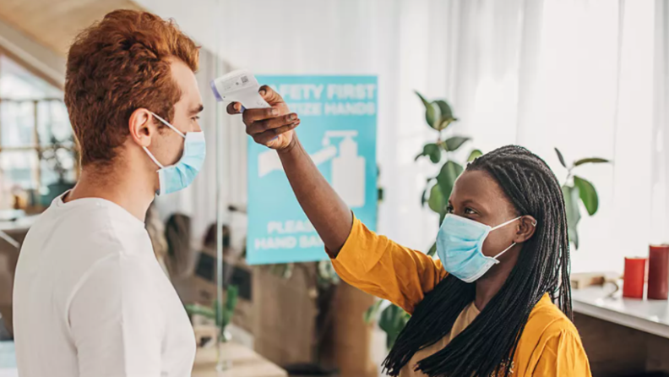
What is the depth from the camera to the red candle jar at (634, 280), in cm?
207.2
